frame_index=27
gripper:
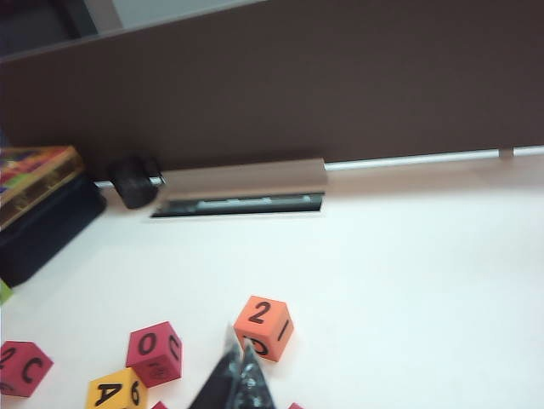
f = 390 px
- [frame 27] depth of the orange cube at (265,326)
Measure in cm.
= 45.4
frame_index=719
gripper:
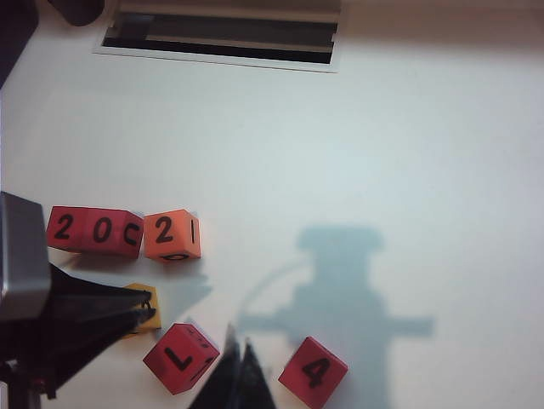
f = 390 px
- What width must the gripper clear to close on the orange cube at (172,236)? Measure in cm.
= 6.6
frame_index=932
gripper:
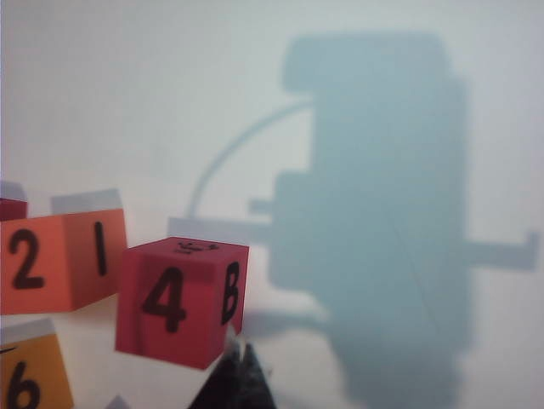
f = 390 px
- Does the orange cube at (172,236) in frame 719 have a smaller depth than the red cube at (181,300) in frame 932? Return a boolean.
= False
